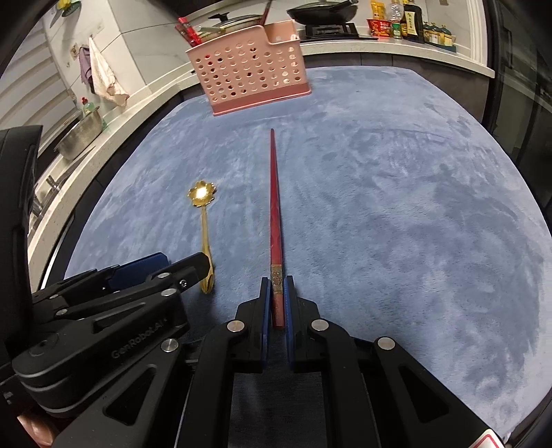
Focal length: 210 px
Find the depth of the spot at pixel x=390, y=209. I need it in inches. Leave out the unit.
5.9
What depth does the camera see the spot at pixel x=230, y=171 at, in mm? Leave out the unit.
225
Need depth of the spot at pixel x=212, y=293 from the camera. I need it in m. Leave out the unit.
0.147
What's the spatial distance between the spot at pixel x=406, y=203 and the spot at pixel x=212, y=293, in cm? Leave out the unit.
16.6
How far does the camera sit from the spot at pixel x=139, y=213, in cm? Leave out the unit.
23.2
